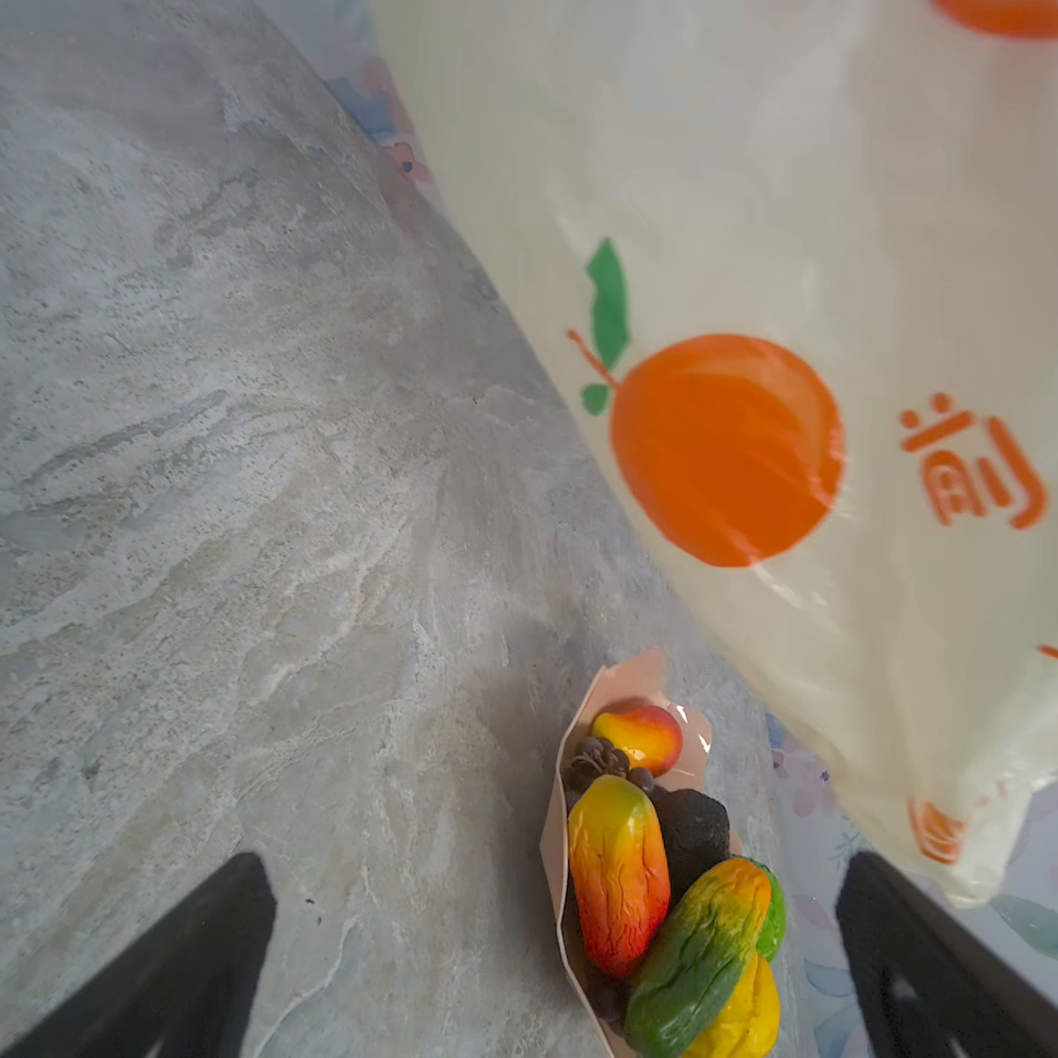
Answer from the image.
Width of the big mango located at (619,868) please. A rough figure will do. Answer in a sentence. The breadth of the big mango located at (619,868) is about 5 centimetres.
